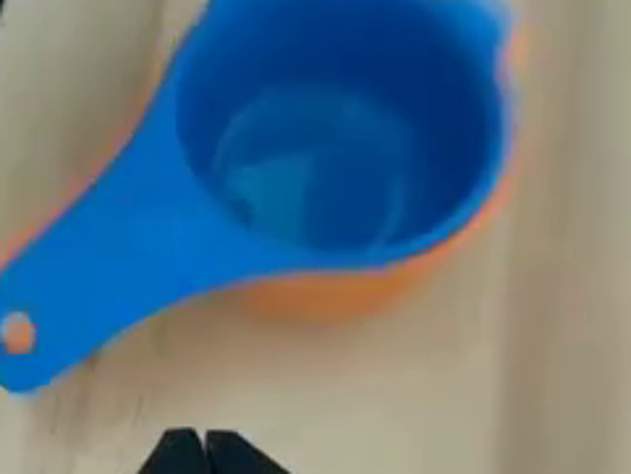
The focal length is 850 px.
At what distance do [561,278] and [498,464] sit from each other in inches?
2.28

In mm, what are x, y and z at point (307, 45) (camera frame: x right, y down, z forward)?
(-3, -50, 234)

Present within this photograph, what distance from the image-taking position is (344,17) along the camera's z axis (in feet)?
0.75

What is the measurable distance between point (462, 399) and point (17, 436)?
0.408 feet

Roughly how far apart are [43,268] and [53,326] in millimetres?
14

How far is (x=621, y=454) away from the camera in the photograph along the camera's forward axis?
247 mm

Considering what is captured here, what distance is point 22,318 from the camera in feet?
0.62

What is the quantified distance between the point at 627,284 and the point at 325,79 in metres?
0.10

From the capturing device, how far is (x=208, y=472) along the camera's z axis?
0.09 meters

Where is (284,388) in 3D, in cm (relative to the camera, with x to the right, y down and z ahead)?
(-0.9, 4.3, 24.1)

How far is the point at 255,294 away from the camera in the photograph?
9.72 inches

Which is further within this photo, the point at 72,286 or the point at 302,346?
the point at 302,346

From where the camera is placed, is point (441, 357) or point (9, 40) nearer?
point (441, 357)

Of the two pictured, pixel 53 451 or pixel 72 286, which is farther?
pixel 53 451

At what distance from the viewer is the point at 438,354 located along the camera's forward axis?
0.25m

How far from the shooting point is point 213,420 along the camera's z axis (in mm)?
234

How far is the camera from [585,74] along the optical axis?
0.29 metres

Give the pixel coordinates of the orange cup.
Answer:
[346, 291]
